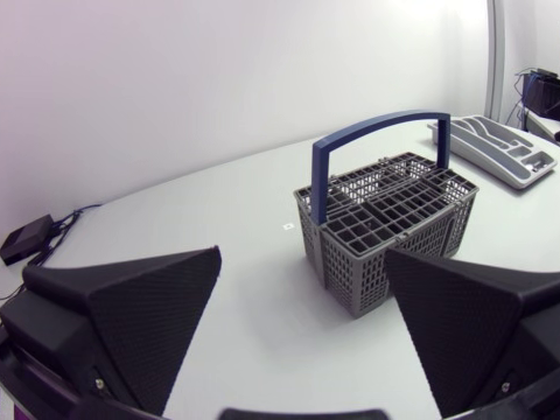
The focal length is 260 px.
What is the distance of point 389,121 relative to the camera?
0.814ft

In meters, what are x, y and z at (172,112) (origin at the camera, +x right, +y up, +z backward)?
(-0.304, 0.262, -0.655)

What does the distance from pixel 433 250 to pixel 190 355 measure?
13.61 inches

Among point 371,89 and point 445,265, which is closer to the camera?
point 445,265

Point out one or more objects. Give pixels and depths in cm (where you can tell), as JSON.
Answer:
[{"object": "cutlery basket", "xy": [394, 222], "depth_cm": 26.5}, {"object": "drawer organizer", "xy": [510, 142], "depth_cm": 54.7}, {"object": "black box", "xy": [26, 237]}]

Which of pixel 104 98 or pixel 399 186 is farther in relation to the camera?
pixel 104 98

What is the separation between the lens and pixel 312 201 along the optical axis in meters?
0.277

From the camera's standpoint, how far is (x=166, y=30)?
529 mm

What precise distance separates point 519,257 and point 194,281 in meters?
0.472

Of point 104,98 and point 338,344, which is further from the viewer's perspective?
point 104,98

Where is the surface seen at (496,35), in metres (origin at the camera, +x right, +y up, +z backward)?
(0.820, 0.660, -0.584)

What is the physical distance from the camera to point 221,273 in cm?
41.2

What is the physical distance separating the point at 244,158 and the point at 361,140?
0.359 m

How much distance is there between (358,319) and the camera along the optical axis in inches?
12.05

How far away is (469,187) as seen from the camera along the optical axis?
0.972 ft

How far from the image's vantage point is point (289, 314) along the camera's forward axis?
332 mm

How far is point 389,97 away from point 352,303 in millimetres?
838

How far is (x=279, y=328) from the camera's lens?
31.6 centimetres
